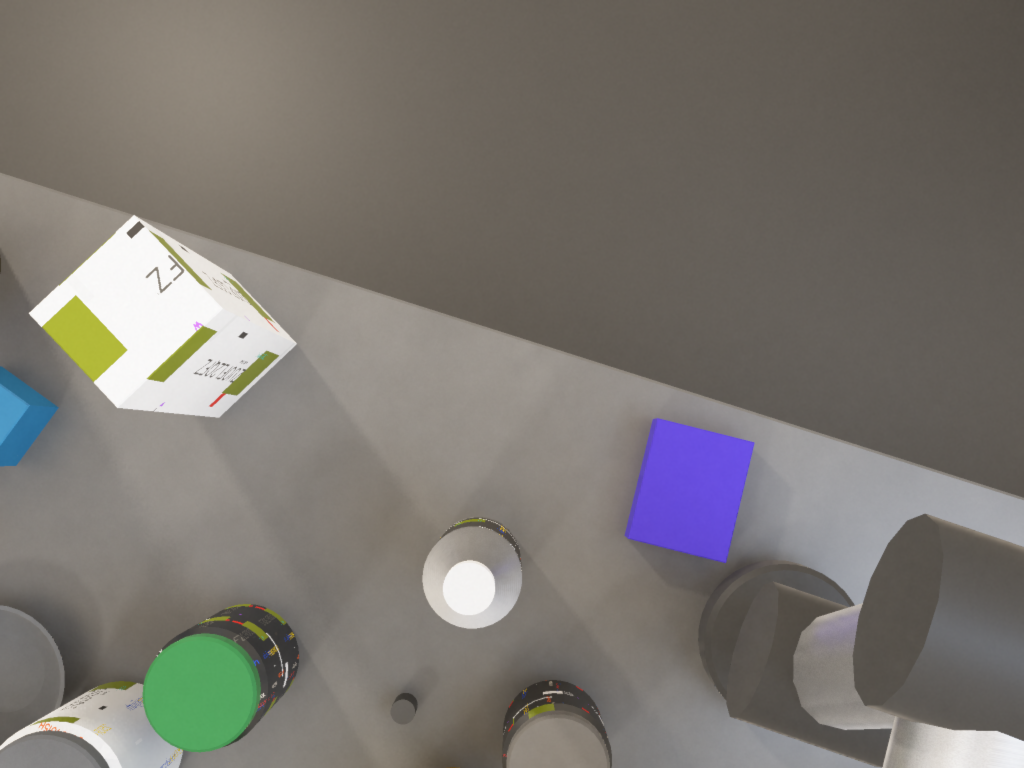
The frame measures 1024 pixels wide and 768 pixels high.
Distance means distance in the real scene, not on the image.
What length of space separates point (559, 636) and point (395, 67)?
109.0 centimetres

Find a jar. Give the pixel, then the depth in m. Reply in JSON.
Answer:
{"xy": [220, 677], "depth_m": 0.700}

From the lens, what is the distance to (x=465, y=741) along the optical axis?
2.710 ft

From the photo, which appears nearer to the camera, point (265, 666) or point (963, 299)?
point (265, 666)

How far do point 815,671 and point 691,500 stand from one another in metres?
0.203

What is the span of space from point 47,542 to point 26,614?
0.057m

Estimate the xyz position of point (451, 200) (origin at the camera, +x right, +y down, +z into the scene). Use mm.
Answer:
(-89, -269, 1670)

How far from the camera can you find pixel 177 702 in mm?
699

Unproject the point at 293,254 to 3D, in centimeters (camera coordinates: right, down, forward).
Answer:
(-31.9, -18.9, 166.6)

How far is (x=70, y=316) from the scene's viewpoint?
0.625 m

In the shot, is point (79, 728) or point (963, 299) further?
point (963, 299)

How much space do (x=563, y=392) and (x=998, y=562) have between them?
413mm

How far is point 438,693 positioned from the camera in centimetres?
82.8

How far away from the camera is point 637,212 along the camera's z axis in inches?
65.69

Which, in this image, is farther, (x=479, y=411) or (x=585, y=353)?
(x=585, y=353)

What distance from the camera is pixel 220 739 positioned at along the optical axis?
0.698 meters

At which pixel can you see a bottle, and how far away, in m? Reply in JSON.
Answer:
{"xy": [473, 573], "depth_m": 0.659}

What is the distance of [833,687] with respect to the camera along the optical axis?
1.971ft

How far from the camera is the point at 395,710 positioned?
80.5cm
